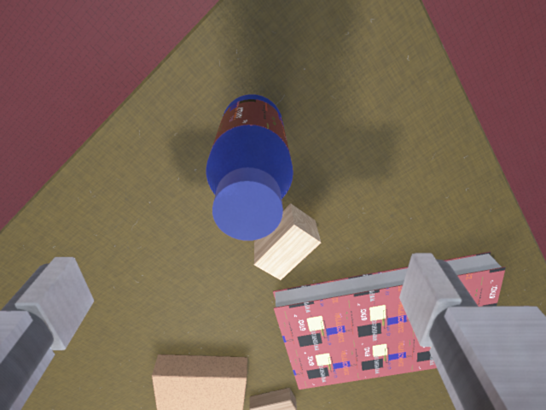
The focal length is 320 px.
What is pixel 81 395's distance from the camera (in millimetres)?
416

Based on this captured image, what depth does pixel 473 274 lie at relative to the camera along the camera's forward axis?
0.297 metres

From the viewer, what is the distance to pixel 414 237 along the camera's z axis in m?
0.301

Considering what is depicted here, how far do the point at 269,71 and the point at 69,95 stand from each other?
0.861 metres

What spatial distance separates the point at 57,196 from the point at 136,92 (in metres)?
0.117

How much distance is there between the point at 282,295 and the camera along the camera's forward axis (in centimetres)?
32.3

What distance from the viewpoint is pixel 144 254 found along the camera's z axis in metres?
0.299

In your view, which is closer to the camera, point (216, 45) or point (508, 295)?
point (216, 45)

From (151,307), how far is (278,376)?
19.3 centimetres

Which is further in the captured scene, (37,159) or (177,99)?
(37,159)

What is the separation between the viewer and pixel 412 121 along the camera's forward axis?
0.242 meters

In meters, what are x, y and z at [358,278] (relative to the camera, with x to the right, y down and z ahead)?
(0.087, 0.075, 0.321)

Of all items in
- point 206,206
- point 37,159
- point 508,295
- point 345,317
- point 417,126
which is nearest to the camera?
point 417,126

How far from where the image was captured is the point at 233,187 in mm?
128

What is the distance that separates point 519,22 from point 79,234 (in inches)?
42.27

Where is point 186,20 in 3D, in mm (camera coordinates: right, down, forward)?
(-212, -451, 773)

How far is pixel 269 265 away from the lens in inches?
10.57
